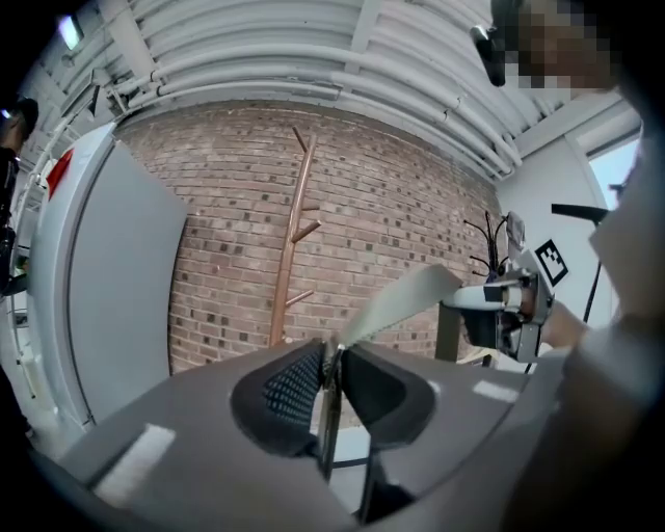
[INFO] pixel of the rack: 293,240
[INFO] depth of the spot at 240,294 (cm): 67
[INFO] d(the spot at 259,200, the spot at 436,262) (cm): 111
